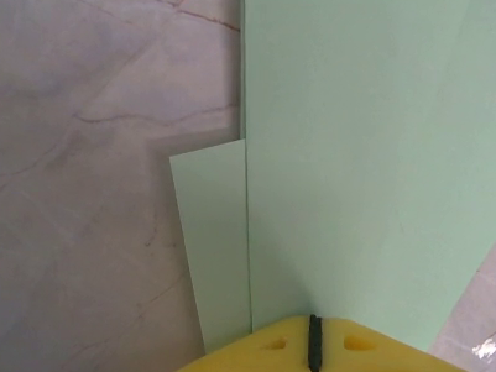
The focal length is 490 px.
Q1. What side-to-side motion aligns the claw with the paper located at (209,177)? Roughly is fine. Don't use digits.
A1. seventeen millimetres left

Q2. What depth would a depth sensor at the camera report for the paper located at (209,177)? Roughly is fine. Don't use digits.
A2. seventy-eight millimetres

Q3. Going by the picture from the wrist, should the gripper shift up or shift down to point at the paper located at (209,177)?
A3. up

